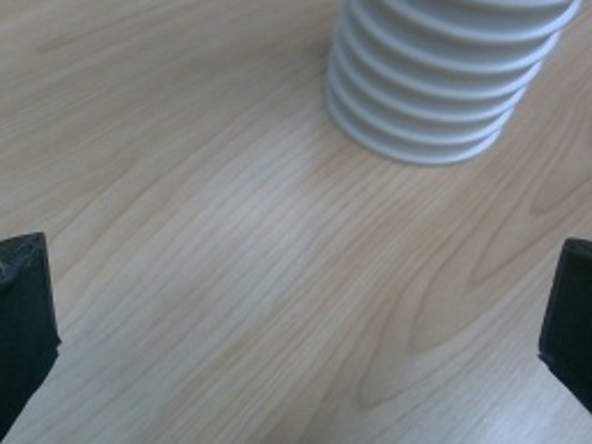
- Camera distance of the point at column 558, row 334? A rough figure will do. Reply in plain English.
- In camera coordinates, the point at column 558, row 334 has a depth of 3 in.
- what is distance between the point at column 272, row 54 and the point at column 312, row 219
A rough figure will do. Reply in plain English.
- Between the point at column 272, row 54 and the point at column 312, row 219, the distance is 4 in.
- So which is further, the point at column 79, row 350 or the point at column 272, row 54? Reply in plain English.
- Of the point at column 79, row 350 and the point at column 272, row 54, the one with the larger depth is the point at column 272, row 54.
- how far away is the point at column 399, row 261 from the camera in this shot
A rough figure will do. Reply in plain English.
- As far as I can tell, the point at column 399, row 261 is 8 in from the camera.
- need distance the point at column 104, row 100 to the point at column 79, row 350
A rough figure will do. Reply in plain English.
- The 3D distance between the point at column 104, row 100 and the point at column 79, row 350 comes to 5 in.
- The point at column 312, row 219 or the point at column 61, row 74, farther from camera? Reply in plain English.
- Of the point at column 312, row 219 and the point at column 61, row 74, the one sitting further away is the point at column 61, row 74.
- So how far is the point at column 399, row 261 from the point at column 558, row 334? A rough figure will do. Reply in plain English.
- Taking depth into account, the point at column 399, row 261 and the point at column 558, row 334 are 4 in apart.
- distance from camera to the point at column 104, row 100? A rough figure will do. Reply in plain English.
- The camera sees the point at column 104, row 100 at a depth of 9 in.
